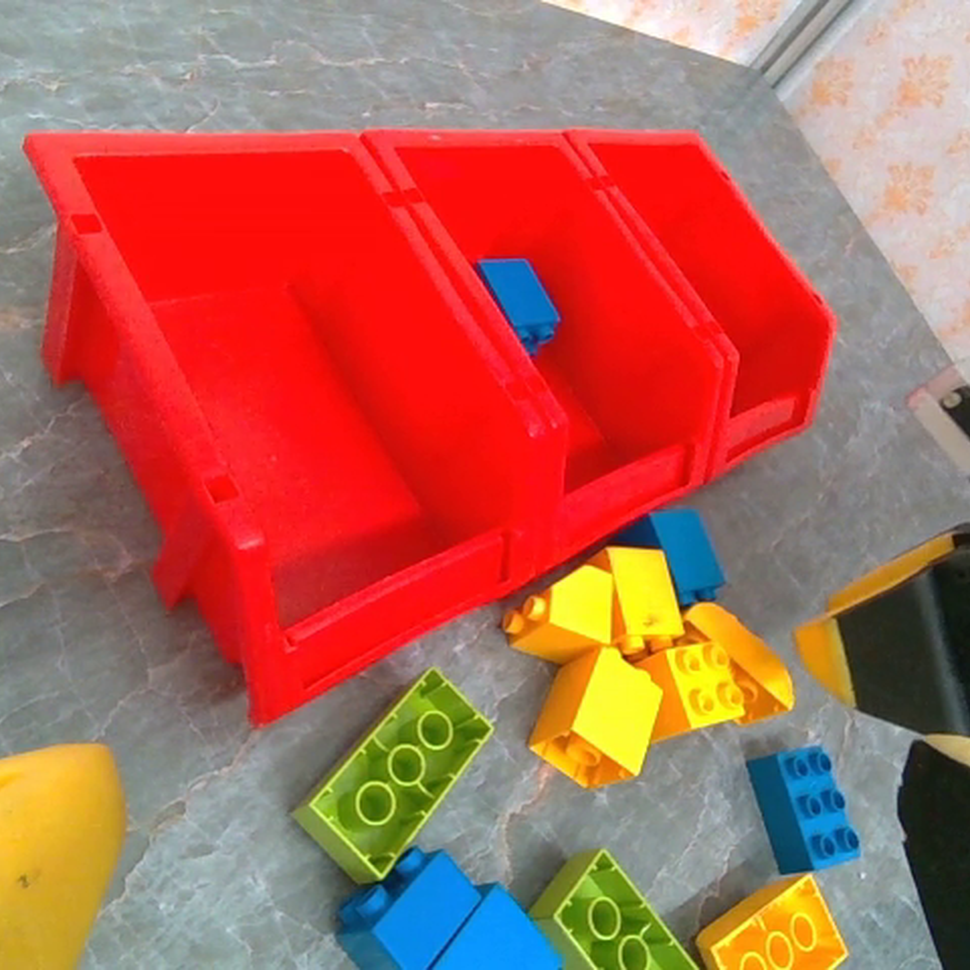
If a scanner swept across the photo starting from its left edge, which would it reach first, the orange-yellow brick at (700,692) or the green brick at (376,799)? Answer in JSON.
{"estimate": "the green brick"}
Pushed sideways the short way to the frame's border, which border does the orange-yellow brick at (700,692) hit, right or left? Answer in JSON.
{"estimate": "right"}
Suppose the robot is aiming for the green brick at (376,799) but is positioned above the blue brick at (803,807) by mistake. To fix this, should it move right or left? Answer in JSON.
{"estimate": "left"}
